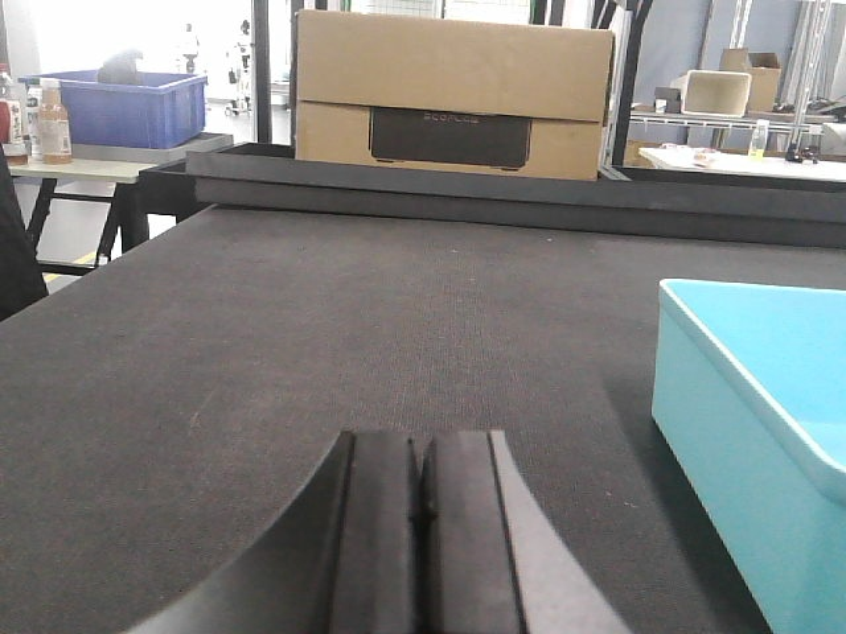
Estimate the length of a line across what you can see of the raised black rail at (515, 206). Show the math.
True span ≈ 7.5 cm
Edge pixels: (514, 226), (517, 177)
Span in the image = √((517 − 514)² + (226 − 177)²) = 49 px
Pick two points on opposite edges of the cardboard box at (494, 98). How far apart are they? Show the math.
True span ≈ 46.3 cm
Edge pixels: (297, 84), (605, 107)
Span in the image = √((605 − 297)² + (107 − 84)²) = 309 px
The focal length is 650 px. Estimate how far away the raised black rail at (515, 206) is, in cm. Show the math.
Distance = focal length × true span / span in the image = 650 × 7.5 / 49 = 99.5 cm
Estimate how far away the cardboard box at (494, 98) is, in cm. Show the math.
Distance = focal length × true span / span in the image = 650 × 46.3 / 309 = 97.4 cm
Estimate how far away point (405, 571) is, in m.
0.076
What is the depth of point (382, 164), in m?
0.997
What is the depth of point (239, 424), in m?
0.433
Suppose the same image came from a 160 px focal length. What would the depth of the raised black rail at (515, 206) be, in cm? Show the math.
Distance = focal length × true span / span in the image = 160 × 7.5 / 49 = 24.5 cm
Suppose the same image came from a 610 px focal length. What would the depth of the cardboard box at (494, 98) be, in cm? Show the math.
Distance = focal length × true span / span in the image = 610 × 46.3 / 309 = 91.4 cm
